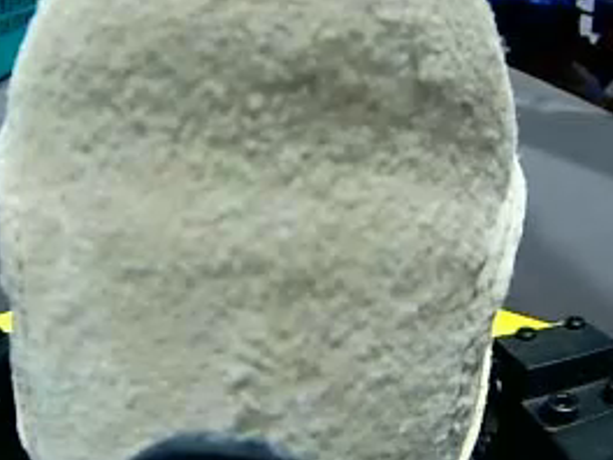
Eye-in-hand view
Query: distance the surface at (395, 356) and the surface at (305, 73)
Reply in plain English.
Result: My estimate is 0.034 m.
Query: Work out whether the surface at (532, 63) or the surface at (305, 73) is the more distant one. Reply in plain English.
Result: The more distant is the surface at (532, 63).
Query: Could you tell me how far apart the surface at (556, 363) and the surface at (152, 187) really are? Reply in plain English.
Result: Close to 0.070 m.
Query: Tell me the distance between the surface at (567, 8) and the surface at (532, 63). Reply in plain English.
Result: Somewhere around 0.446 m.
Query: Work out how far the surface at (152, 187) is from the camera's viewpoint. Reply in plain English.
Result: It's 0.051 m away.
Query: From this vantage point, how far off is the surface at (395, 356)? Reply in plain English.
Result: That's 0.056 m.
